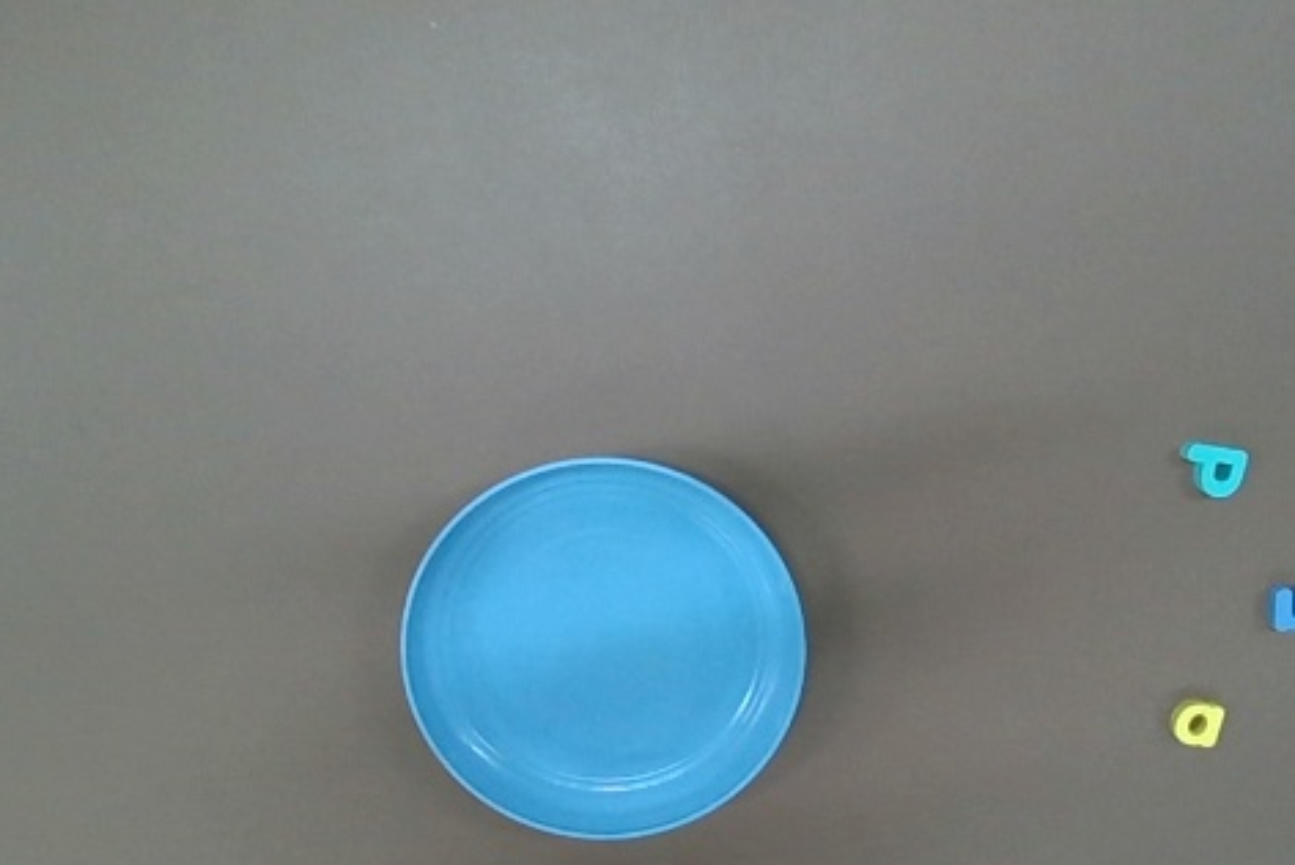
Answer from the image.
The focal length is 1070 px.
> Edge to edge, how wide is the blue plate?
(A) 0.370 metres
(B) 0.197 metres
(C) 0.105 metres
(B) 0.197 metres
